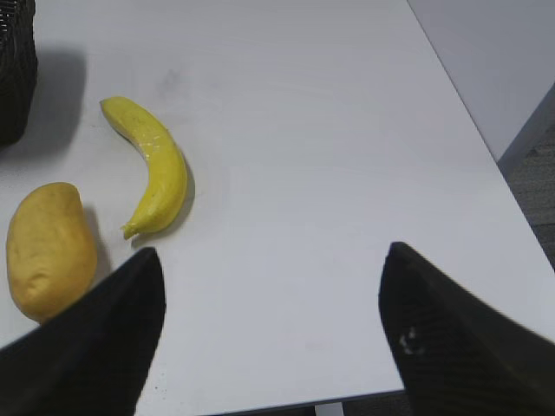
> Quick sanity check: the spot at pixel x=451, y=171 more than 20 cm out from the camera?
yes
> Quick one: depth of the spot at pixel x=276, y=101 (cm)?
about 48.3 cm
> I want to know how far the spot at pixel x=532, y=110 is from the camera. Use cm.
about 38.8 cm
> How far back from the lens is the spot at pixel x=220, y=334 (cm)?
about 33.5 cm
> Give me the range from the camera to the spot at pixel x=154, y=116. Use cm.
about 47.4 cm
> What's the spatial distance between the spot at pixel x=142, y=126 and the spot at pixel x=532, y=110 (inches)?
about 14.5 in
